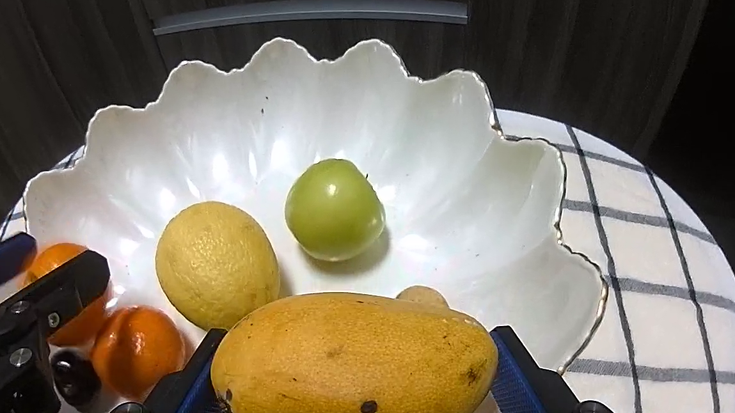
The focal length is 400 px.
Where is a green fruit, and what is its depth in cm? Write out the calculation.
Pixel: (335, 208)
Edge pixels: (306, 169), (360, 255)
Size in the image = √((360 − 306)² + (255 − 169)²) = 102 px
Real size ≈ 4.7 cm
Depth = focal length × real size / size in the image = 400 × 4.7 / 102 = 18.4 cm
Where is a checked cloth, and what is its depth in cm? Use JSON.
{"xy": [640, 246], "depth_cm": 20.4}
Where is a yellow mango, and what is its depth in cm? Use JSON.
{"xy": [353, 373], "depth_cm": 8.0}
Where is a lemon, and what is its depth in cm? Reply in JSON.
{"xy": [216, 265], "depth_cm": 15.1}
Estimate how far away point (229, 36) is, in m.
0.649
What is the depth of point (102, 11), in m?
0.606
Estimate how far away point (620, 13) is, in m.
0.475
